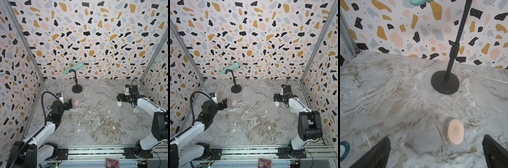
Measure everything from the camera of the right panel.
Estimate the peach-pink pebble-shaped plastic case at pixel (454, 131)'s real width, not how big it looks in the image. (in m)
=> Around 0.044 metres.
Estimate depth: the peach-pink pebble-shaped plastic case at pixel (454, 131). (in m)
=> Around 0.237 metres.
